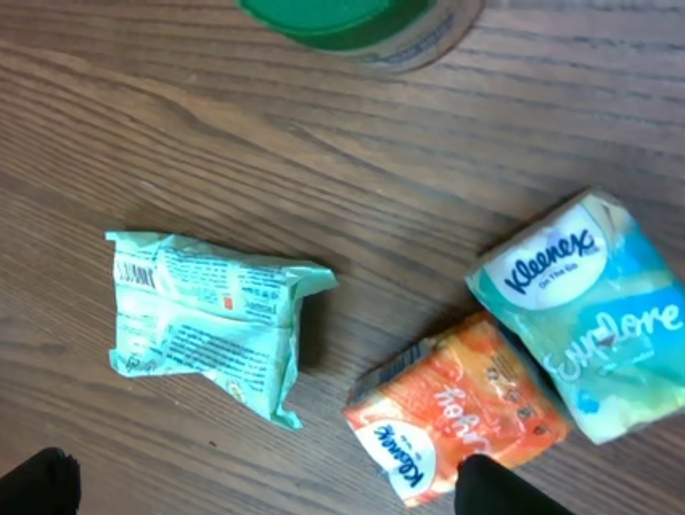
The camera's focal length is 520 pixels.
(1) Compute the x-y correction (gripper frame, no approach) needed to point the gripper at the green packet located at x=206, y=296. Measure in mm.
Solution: Left by 33 mm, down by 31 mm
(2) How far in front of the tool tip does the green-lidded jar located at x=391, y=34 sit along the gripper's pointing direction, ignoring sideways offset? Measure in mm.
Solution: Approx. 79 mm
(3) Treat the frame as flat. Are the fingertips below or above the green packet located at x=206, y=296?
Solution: Below
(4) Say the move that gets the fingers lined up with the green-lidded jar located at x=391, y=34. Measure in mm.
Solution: Right by 29 mm, up by 75 mm
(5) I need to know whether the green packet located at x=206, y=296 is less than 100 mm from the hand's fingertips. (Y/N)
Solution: N
